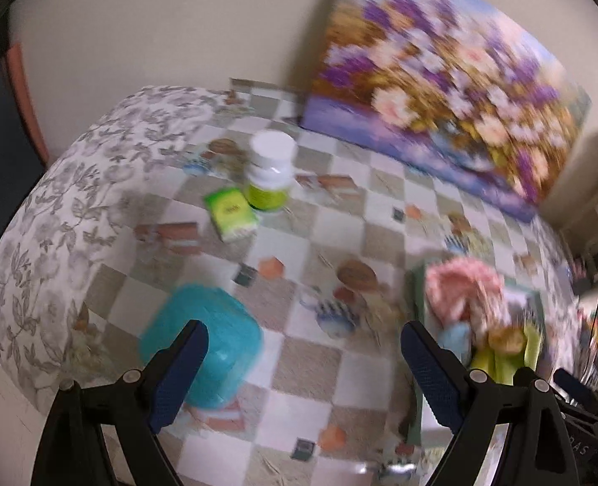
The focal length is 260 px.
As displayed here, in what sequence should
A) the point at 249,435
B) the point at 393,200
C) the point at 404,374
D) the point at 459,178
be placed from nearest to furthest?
the point at 249,435, the point at 404,374, the point at 393,200, the point at 459,178

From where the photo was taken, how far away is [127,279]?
256mm

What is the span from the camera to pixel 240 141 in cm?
41.1

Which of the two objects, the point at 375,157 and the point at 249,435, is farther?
the point at 375,157

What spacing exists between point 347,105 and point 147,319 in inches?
17.63

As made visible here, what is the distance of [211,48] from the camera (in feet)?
1.44

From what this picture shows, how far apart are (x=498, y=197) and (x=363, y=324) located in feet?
1.44

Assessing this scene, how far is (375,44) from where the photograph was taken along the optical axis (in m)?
0.32

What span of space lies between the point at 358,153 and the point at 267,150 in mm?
243

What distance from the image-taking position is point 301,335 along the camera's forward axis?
259mm

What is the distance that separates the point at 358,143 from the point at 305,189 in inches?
6.60

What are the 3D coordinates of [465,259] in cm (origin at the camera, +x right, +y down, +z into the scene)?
(22.5, 2.0, 29.6)

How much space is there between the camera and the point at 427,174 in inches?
17.54

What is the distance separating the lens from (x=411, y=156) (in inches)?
17.26

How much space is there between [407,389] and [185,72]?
76.2 centimetres

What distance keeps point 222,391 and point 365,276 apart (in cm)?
21.7

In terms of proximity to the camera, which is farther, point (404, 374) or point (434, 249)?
point (434, 249)

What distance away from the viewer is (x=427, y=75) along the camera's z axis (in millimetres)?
336

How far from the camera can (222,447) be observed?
18.2cm

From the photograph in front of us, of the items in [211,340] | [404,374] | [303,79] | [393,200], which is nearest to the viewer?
[211,340]

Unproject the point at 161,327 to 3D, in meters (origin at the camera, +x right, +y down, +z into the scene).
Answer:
(-0.099, 0.060, 0.159)

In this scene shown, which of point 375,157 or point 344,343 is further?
point 375,157

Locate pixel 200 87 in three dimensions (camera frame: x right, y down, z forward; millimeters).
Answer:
(-242, -382, 513)
